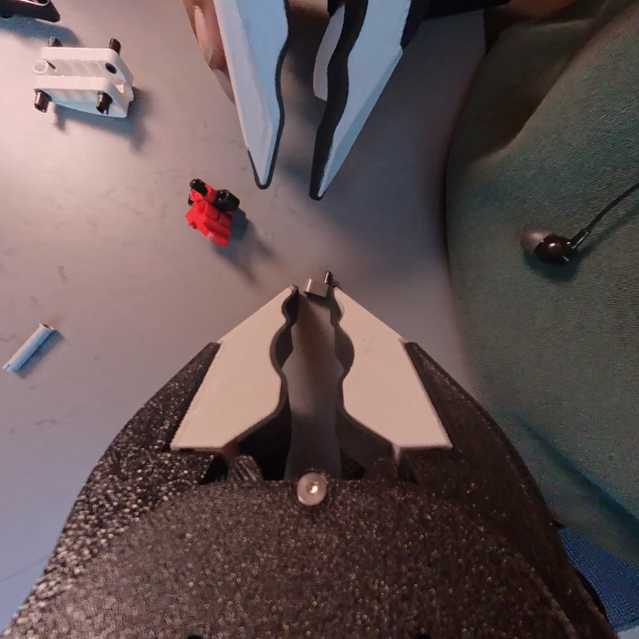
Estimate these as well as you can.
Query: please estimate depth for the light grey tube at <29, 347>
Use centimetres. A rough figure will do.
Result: 12 cm from the camera.
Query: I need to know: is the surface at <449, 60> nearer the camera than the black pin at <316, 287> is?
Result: no
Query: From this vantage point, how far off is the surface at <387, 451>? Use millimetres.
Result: Around 65 mm.
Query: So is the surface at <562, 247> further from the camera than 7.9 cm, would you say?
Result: yes
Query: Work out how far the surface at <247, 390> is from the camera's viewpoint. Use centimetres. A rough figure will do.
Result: Around 8 cm.
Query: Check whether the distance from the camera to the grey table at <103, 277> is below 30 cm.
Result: yes
